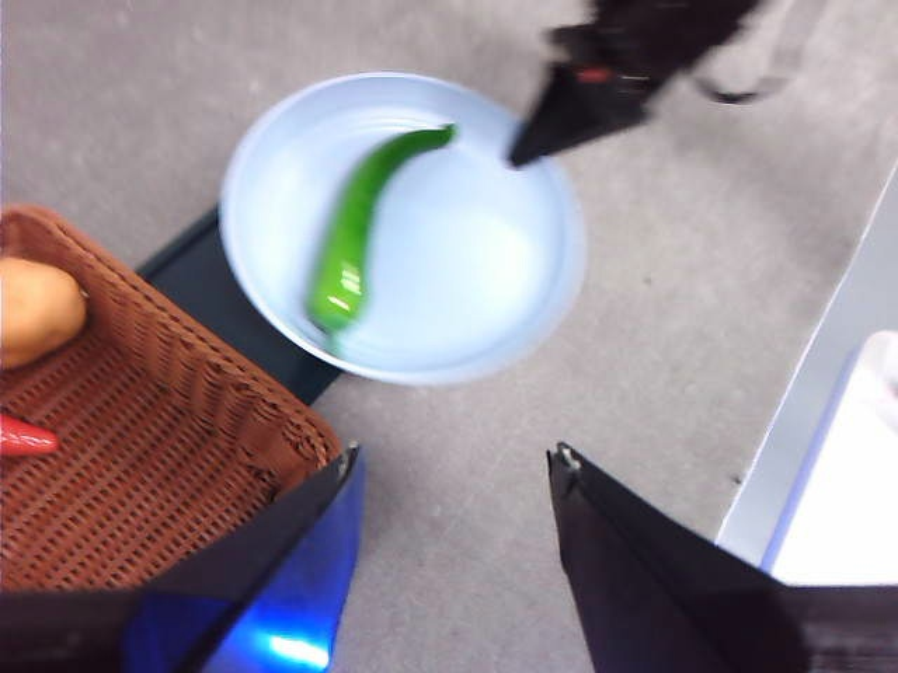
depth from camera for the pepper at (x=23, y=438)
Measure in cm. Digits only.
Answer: 37.3
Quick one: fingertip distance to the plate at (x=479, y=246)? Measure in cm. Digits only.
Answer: 34.6
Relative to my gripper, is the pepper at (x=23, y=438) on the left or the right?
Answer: left
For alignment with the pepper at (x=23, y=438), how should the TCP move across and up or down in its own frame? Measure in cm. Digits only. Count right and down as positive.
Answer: (-25.4, 11.4)
